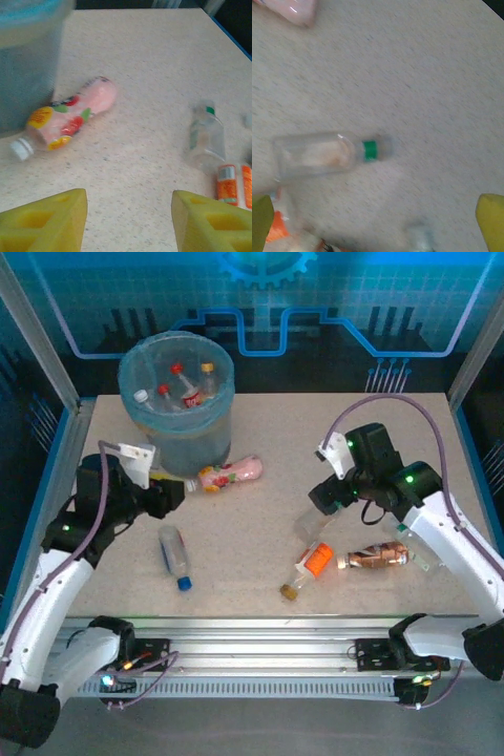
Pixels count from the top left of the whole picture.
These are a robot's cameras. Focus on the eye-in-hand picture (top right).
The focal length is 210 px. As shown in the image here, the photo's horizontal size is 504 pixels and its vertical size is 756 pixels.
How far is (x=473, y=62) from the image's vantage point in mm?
421

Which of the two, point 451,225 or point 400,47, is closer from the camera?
point 451,225

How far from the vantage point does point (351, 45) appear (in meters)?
0.35

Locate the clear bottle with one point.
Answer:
(315, 154)

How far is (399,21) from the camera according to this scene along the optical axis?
386 mm

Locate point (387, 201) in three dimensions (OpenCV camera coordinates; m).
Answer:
(0.014, 0.119, 0.323)

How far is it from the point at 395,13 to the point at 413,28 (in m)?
0.04

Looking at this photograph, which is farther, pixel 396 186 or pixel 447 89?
pixel 447 89

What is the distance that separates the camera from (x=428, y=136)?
0.36 m

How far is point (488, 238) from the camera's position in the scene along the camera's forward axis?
0.09 m

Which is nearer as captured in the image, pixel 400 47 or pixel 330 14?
pixel 330 14

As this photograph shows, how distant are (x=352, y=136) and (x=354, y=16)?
21.5 centimetres

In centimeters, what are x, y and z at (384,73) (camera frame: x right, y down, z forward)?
(1.1, -9.1, 35.9)

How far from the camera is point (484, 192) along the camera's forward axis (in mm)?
377

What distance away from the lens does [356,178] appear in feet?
1.03

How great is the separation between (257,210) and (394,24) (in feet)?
1.26

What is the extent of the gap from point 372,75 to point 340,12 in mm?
123

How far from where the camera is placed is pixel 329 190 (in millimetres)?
300
